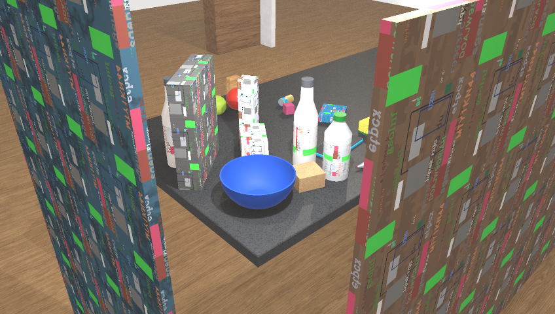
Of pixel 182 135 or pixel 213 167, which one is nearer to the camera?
pixel 182 135

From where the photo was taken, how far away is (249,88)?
117.9 cm

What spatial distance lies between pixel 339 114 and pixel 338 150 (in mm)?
84

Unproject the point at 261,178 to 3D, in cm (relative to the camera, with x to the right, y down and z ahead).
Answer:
(-3.8, 5.1, 108.0)

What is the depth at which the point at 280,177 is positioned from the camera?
1.06 meters

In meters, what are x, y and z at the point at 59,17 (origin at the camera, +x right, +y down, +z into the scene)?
(-0.305, -0.195, 0.633)

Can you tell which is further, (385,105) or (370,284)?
(370,284)

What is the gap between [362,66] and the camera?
6.077 ft

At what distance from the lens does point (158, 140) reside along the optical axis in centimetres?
128.3

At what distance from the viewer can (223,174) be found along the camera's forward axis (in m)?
1.02

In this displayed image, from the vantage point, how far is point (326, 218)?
1.00 metres

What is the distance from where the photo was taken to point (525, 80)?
80.6cm

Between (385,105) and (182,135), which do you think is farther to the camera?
(182,135)

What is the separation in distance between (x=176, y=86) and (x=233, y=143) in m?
0.36

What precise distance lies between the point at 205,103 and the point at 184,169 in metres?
0.16

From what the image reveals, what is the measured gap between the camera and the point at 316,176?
3.465 ft

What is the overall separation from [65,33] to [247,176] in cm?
54.2
